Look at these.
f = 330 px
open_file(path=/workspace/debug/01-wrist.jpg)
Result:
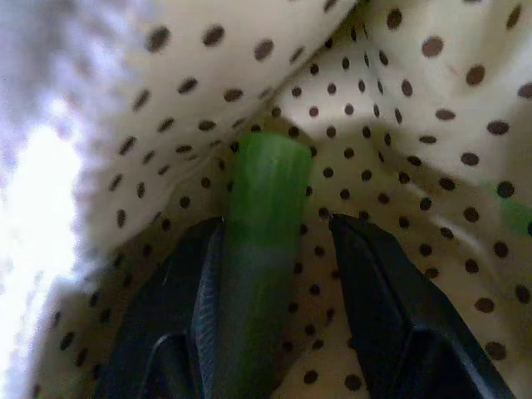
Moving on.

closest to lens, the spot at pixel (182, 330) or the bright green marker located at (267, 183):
the spot at pixel (182, 330)
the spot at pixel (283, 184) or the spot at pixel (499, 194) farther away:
the spot at pixel (283, 184)
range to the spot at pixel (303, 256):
4.1 inches
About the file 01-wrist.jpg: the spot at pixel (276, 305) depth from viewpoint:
3.6 inches
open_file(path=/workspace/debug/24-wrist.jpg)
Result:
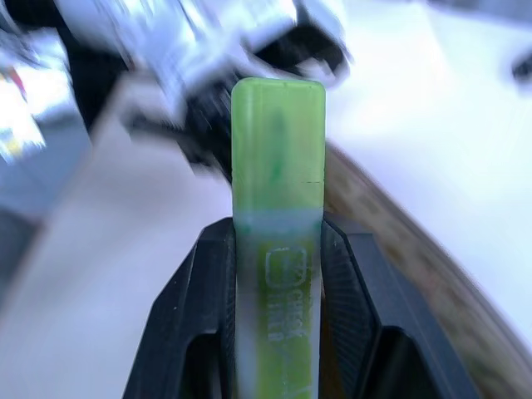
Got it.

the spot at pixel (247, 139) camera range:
3.5 inches
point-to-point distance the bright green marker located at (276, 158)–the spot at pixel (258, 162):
0.2 inches
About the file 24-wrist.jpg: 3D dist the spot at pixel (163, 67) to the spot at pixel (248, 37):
2.2 inches
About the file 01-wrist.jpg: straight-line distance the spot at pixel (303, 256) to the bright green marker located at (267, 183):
1.0 inches
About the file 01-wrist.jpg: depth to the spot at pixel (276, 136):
3.8 inches
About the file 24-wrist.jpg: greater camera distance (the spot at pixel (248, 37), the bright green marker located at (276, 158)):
the spot at pixel (248, 37)
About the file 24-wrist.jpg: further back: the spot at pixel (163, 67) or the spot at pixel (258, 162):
the spot at pixel (163, 67)
